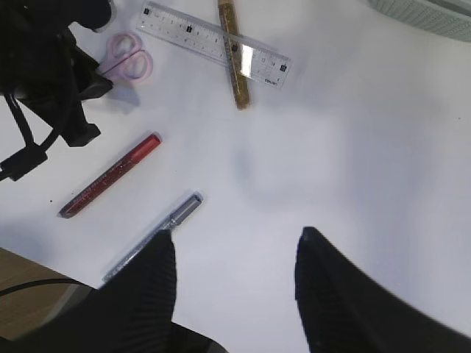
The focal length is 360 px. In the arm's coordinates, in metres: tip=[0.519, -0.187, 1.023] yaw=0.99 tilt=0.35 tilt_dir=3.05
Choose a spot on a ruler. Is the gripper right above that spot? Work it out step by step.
Ruler: at (165, 23)
Where the gripper would land: (269, 161)
Offset right in the image ≈ -0.104 m
Offset up in the image ≈ 0.134 m
Image right, in the arm's axes = (cos(yaw), sin(yaw)) = (cos(0.99), sin(0.99)) = (0.549, 0.836)
Image up, in the arm's axes = (-sin(yaw), cos(yaw)) = (-0.836, 0.549)
Move = offset right × image right + offset up × image up = -0.104 × (0.549, 0.836) + 0.134 × (-0.836, 0.549) = (-0.169, -0.013) m
Goal = tip + move = (0.519, -0.187) + (-0.169, -0.013) = (0.350, -0.200) m
Length of the move = √((-0.169)² + (-0.013)²) = 0.169 m
Lined up (within 0.02 m)? 0.169 ≥ 0.02, so no
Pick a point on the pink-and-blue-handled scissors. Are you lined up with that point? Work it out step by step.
Pink-and-blue-handled scissors: at (128, 62)
Where the gripper would land: (269, 161)
Offset right in the image ≈ -0.143 m
Offset up in the image ≈ 0.098 m
Image right, in the arm's axes = (cos(yaw), sin(yaw)) = (cos(0.99), sin(0.99)) = (0.549, 0.836)
Image up, in the arm's axes = (-sin(yaw), cos(yaw)) = (-0.836, 0.549)
Move = offset right × image right + offset up × image up = -0.143 × (0.549, 0.836) + 0.098 × (-0.836, 0.549) = (-0.160, -0.066) m
Goal = tip + move = (0.519, -0.187) + (-0.160, -0.066) = (0.359, -0.253) m
Length of the move = √((-0.160)² + (-0.066)²) = 0.173 m
Lined up (within 0.02 m)? 0.173 ≥ 0.02, so no
